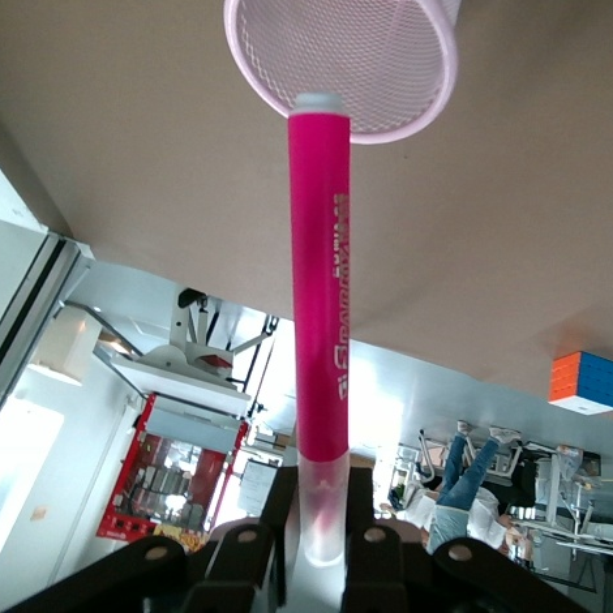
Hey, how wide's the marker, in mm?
13 mm
